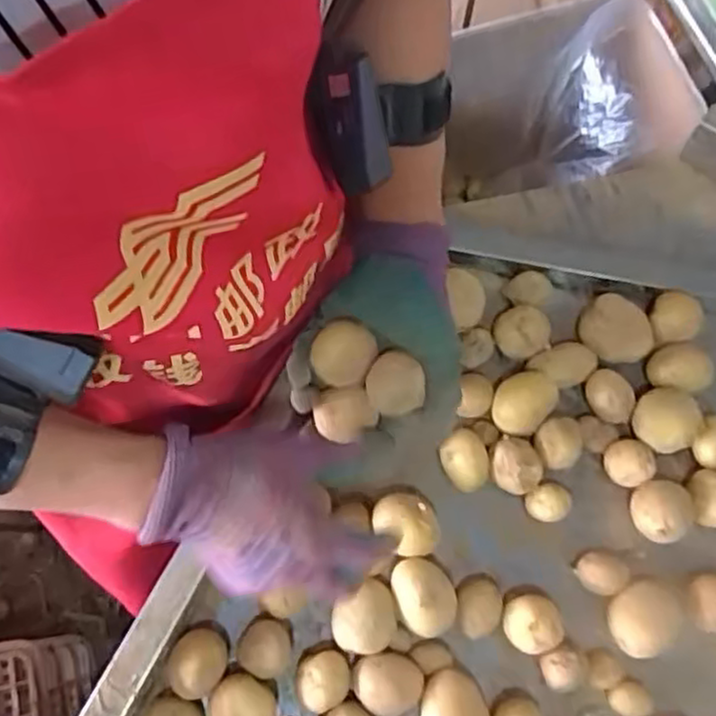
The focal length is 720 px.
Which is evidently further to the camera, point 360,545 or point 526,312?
point 526,312

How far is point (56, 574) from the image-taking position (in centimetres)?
120.3

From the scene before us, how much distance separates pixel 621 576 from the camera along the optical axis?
1.715ft

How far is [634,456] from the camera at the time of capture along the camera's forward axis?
0.558m

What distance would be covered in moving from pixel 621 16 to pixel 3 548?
120.9cm

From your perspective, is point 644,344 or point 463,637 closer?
point 463,637

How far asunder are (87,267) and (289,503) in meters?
0.169

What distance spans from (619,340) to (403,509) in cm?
22.5

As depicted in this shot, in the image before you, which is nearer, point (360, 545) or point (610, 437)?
point (360, 545)

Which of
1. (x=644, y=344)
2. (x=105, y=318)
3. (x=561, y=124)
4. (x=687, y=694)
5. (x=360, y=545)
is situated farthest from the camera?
(x=561, y=124)

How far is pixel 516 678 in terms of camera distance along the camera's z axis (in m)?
0.512

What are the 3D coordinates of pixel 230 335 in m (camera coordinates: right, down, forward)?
(-0.069, -0.012, 0.380)

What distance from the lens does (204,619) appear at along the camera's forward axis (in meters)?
0.504

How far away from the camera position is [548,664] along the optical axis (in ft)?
1.622

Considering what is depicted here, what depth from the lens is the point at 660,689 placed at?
0.519 meters

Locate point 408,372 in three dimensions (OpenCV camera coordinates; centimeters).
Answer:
(3.2, 1.0, 45.5)

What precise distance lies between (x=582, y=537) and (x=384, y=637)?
0.175 m

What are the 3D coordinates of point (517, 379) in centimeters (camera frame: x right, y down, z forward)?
(12.3, 1.7, 56.5)

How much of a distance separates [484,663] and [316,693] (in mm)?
128

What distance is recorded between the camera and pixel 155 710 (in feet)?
1.507

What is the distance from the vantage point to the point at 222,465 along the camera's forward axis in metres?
0.374

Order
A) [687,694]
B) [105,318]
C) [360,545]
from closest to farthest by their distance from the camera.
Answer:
[105,318] → [360,545] → [687,694]

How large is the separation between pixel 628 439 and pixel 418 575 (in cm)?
19.9
